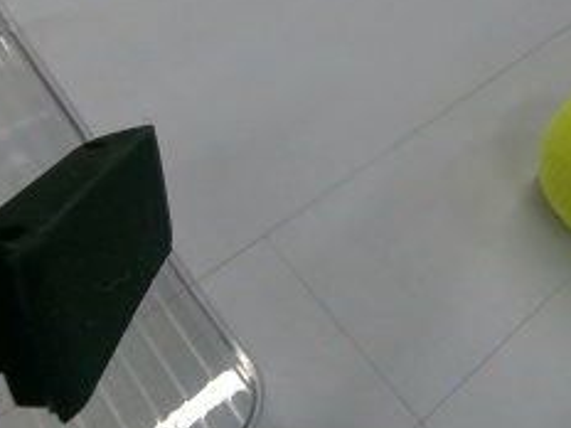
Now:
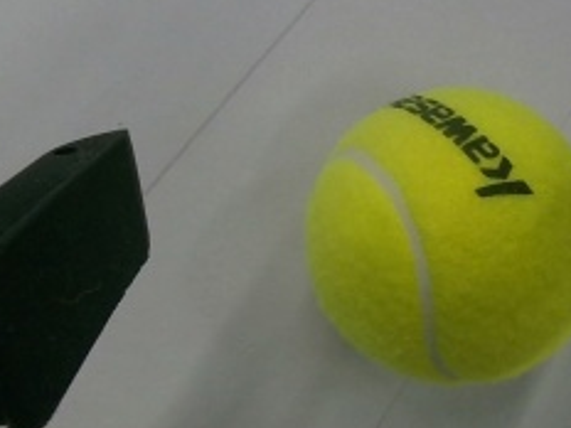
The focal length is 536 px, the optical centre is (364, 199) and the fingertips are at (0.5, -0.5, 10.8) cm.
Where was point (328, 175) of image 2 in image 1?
out of view
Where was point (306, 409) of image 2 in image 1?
[511, 266]
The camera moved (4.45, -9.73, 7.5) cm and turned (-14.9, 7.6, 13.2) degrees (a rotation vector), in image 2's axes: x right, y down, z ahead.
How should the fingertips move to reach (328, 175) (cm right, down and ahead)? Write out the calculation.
Match in image 1: out of view, so can't triangulate
Depth by eye: about 11.4 cm
Right of the camera = (x - centre x) * depth / focal length = (328 - 364) * 11.4 / 536 = -0.8 cm
Down from the camera = (y - centre y) * depth / focal length = (175 - 199) * 11.4 / 536 = -0.5 cm
Offset = (right, down, depth) - fingertips = (-0.8, -0.5, 11.4) - (0.5, -0.5, 10.8) = (-1.3, 0.0, 0.6) cm
If I closed now, would that point be between the fingertips? maybe
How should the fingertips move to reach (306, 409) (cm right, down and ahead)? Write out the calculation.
Match in image 1: (511, 266)
Lens distortion: small
With the camera's turn undone = (511, 266) rotated by (14.9, -7.6, -13.2) degrees = (433, 100)
Shift in y = 100 - 409 = -309 px
Pixels from centre = 100 - 199 = -99 px
Depth = (focal length * move down - pixels from centre * move ahead) / shift = (536 * (-9.73) - (-99) * 7.5) / (-309) = (-5215.28 - (-742.5)) / (-309) = -4472.78 / (-309) = 14.5 cm
Right of the camera = (x - centre x) * depth / focal length = (306 - 364) * 14.5 / 536 = -1.6 cm
Down from the camera = (y - centre y) * depth / focal length = (409 - 199) * 14.5 / 536 = 5.7 cm
Offset = (right, down, depth) - fingertips = (-1.6, 5.7, 14.5) - (0.5, -0.5, 10.8) = (-2.1, 6.2, 3.7) cm
If I closed now, would that point be between the fingertips? no
